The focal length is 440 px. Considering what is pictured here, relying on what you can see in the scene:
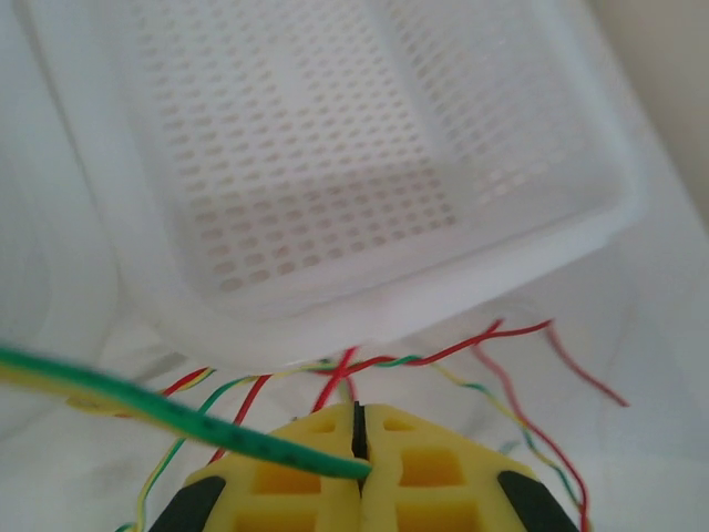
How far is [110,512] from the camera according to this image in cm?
17.6

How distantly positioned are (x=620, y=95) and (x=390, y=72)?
1.062ft

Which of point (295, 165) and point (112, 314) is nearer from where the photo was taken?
point (112, 314)

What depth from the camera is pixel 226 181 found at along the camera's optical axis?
0.780 ft

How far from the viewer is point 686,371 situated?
376 mm

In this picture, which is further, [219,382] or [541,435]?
[541,435]

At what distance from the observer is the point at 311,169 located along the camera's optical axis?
0.27 meters

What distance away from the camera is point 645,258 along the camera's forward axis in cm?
40.4

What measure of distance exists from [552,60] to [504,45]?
0.110ft

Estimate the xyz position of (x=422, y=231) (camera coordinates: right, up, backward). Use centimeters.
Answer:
(4.5, 2.3, -28.9)

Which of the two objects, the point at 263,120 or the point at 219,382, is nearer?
the point at 219,382

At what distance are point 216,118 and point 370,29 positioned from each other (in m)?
0.15

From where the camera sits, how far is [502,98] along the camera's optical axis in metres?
0.28

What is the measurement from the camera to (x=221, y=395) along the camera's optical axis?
0.683 ft

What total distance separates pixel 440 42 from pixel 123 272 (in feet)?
0.90

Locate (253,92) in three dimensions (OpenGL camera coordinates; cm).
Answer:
(-6.2, 10.5, -26.3)

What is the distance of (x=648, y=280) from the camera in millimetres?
395

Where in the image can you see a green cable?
(166, 405)
